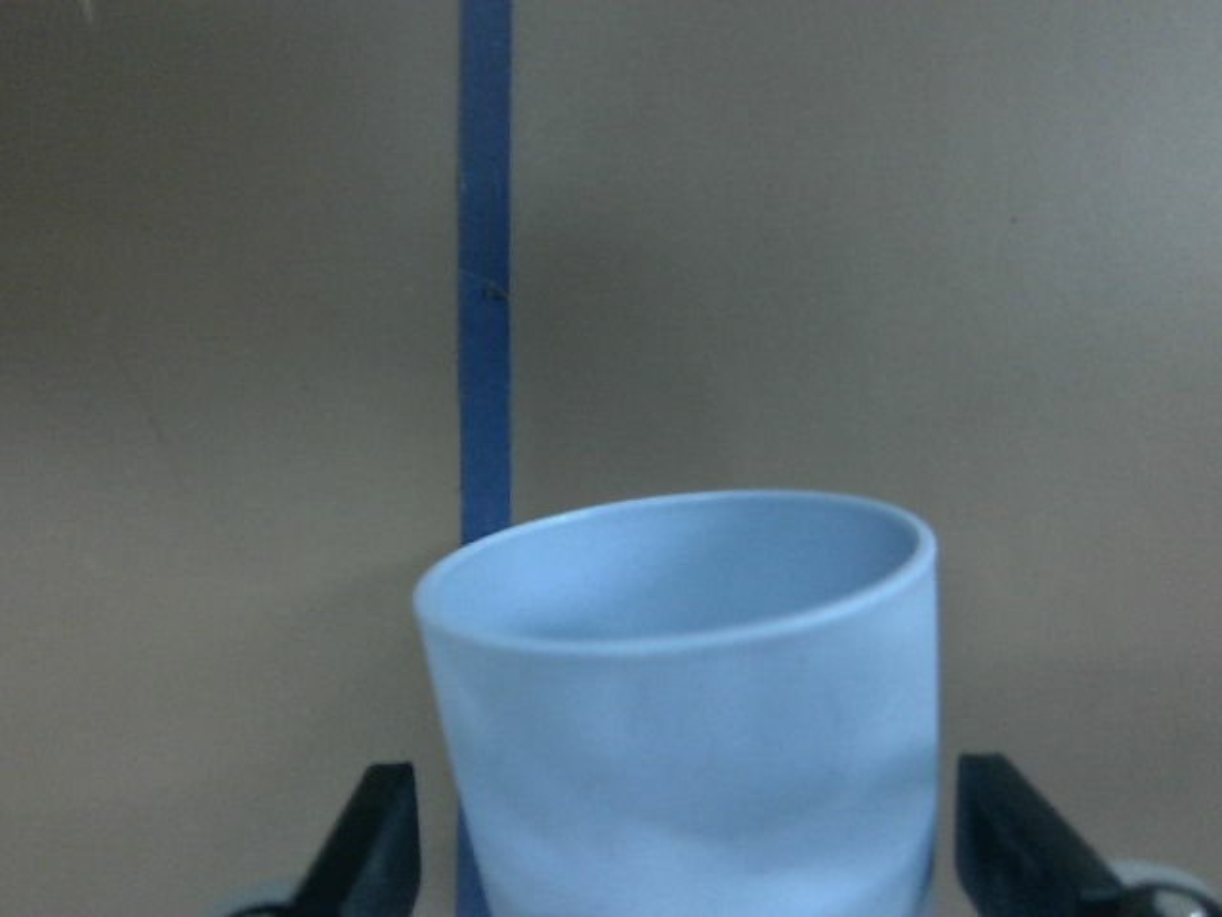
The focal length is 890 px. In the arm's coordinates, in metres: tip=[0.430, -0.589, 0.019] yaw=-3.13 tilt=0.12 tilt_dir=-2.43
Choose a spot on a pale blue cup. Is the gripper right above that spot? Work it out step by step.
Pale blue cup: at (690, 707)
Where the gripper would land: (681, 780)
Gap right in the picture ≈ -0.002 m
Gap up in the picture ≈ 0.020 m
Picture right, in the arm's axes = (cos(yaw), sin(yaw)) = (cos(-3.13), sin(-3.13)) = (-1.000, -0.012)
Picture up, in the arm's axes = (-sin(yaw), cos(yaw)) = (0.012, -1.000)
Move = gap right × picture right + gap up × picture up = -0.002 × (-1.000, -0.012) + 0.020 × (0.012, -1.000) = (0.002, -0.020) m
New position = tip + move = (0.430, -0.589) + (0.002, -0.020) = (0.432, -0.609) m
Length of the move = √(0.002² + (-0.020)²) = 0.02010 m
Lined up (within 0.02 m)? 0.02010 ≥ 0.02, so no
